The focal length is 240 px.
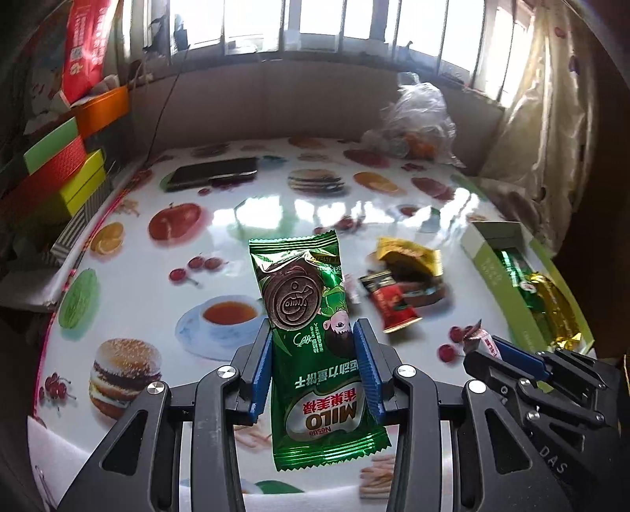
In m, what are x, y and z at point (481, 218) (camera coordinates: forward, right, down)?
(0.351, 0.299, -0.082)

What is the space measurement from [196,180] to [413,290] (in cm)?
36.4

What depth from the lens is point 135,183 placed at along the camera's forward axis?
1.216 ft

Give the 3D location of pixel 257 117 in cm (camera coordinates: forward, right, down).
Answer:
(49.3, -13.5, -35.3)

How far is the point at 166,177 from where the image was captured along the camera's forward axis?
1.239ft

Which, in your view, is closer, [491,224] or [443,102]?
[491,224]

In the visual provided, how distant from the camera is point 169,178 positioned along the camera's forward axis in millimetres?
374

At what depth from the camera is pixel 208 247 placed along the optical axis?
0.865ft

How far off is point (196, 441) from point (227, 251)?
234mm

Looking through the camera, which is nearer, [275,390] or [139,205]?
[275,390]

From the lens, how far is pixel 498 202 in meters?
0.541

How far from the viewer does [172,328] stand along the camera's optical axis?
0.633ft

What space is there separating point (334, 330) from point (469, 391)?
6.8 cm

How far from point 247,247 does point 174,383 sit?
16.6 centimetres

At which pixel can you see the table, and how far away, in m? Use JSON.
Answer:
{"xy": [130, 284], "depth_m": 0.218}

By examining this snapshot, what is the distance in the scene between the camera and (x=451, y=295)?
23.8 centimetres

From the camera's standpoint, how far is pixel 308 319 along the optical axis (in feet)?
0.371

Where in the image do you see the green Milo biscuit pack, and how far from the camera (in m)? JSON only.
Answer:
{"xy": [311, 315], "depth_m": 0.114}

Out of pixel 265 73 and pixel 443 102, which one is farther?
pixel 265 73
